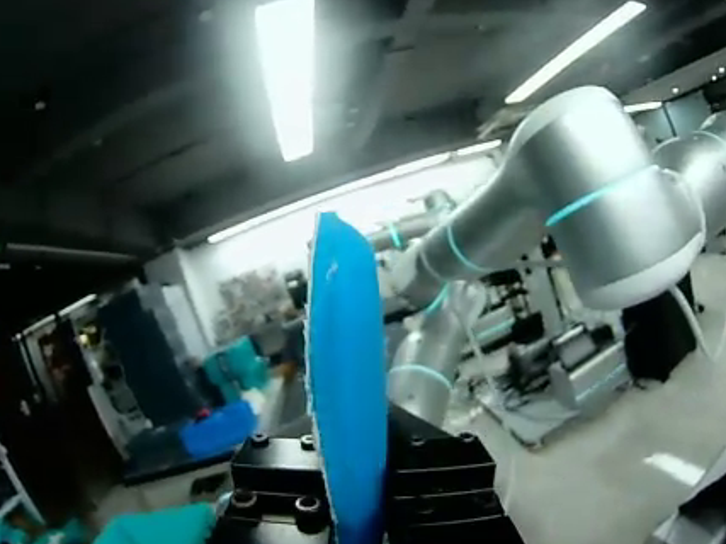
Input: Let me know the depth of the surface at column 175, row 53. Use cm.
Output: 212.9cm
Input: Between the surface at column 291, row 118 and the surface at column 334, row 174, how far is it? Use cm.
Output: 266.4cm
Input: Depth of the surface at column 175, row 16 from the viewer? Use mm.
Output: 1761mm
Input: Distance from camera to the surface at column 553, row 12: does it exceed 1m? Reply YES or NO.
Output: YES
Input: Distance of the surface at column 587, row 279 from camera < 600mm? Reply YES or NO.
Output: YES
